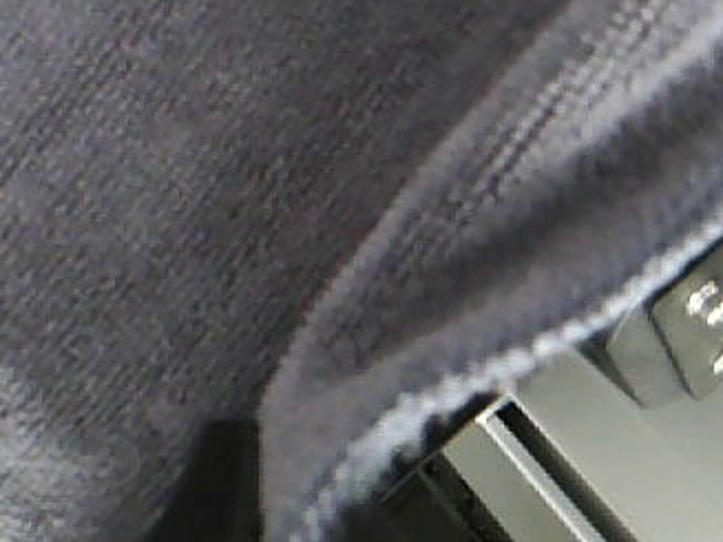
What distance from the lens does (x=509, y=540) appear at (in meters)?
0.371

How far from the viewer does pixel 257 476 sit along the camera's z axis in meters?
0.102

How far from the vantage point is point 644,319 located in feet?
0.741

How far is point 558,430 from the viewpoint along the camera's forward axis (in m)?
0.356

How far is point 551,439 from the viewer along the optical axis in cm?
35.8

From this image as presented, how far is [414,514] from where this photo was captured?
1.186ft

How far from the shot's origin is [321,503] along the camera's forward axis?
95 mm

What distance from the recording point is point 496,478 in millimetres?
377

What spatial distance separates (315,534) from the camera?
0.301ft
